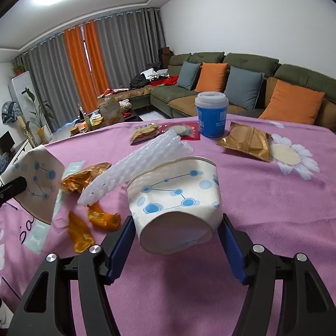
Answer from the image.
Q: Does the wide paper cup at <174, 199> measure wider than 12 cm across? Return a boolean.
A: False
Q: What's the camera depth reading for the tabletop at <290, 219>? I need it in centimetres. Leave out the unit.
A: 14.1
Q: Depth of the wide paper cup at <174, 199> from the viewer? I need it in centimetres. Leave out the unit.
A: 10.1
